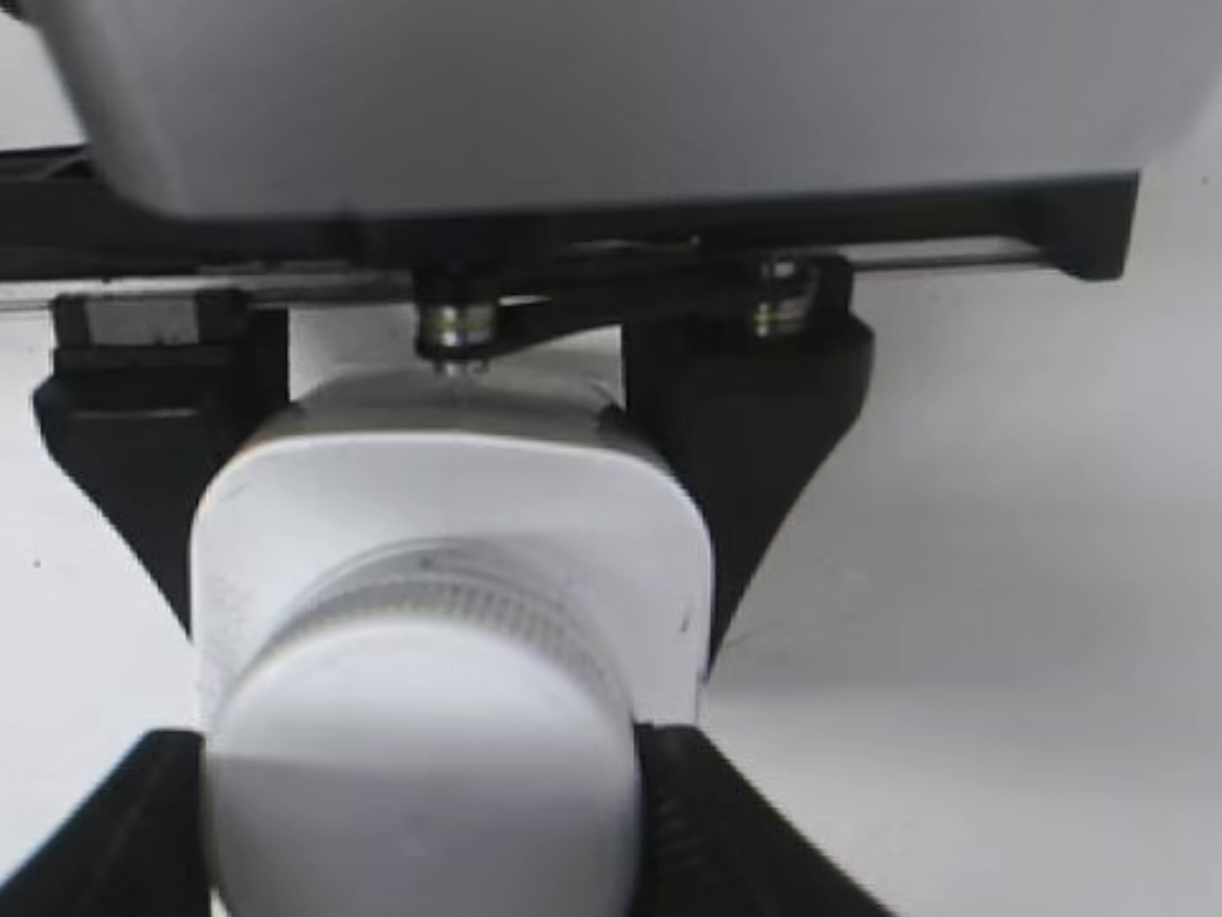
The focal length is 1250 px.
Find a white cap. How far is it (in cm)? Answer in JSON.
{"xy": [423, 826], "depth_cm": 10.0}
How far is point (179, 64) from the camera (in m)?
0.06
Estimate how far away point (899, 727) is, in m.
0.23
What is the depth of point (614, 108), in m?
0.06
